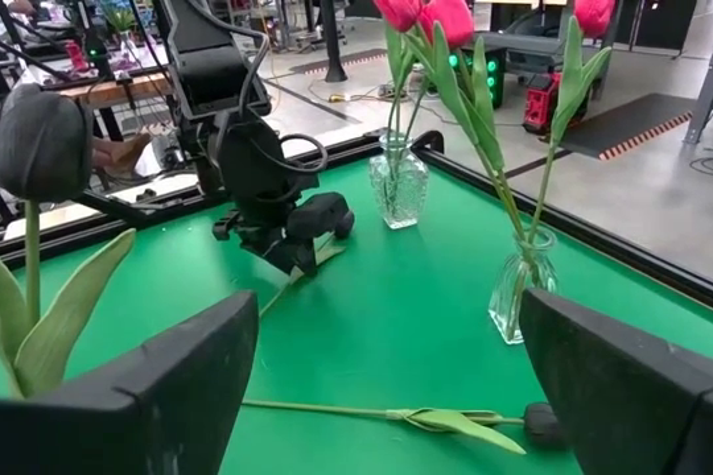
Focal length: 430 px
To reach the dark bud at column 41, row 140, which way would the slim vase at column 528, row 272 need to slide across the image, right or left?
=> left
Toward the slim vase, does the dark bud need to move up or down in the image?
=> down
Is the leaf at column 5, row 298 past the 0.07 metres mark from the gripper's fingertips when measured in a straight line?
=> Yes
Quick one: is the dark bud farther from the lens than the slim vase, or closer?
=> closer
